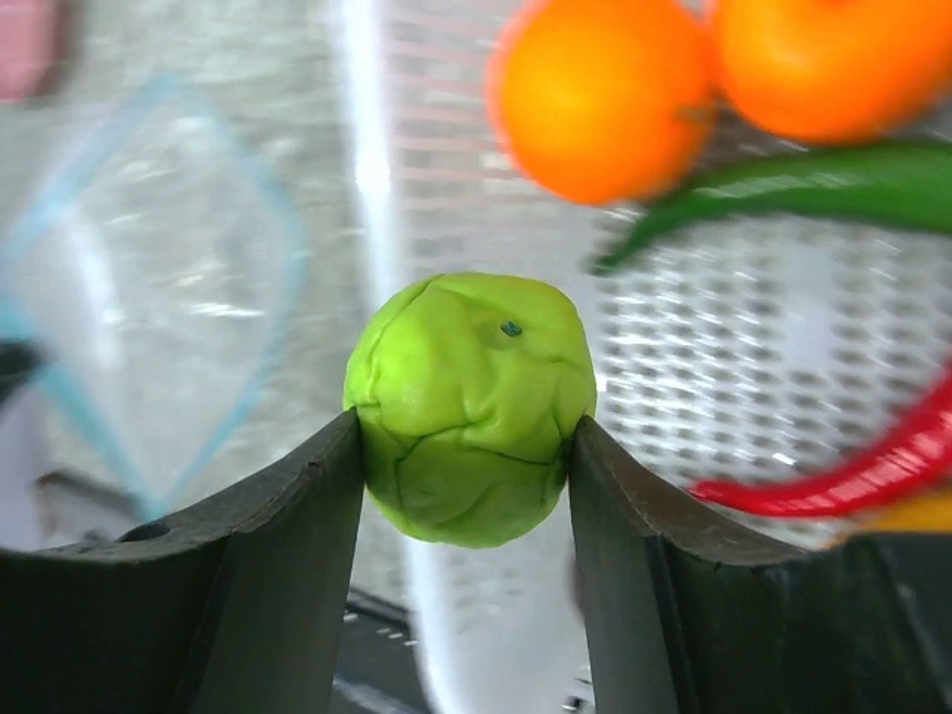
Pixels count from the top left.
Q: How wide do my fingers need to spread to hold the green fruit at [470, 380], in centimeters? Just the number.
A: 5.5
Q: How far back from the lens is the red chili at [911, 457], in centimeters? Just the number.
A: 20.1
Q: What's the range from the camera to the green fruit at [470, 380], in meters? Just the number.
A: 0.126
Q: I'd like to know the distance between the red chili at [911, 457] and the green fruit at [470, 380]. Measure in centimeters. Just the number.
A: 17.1
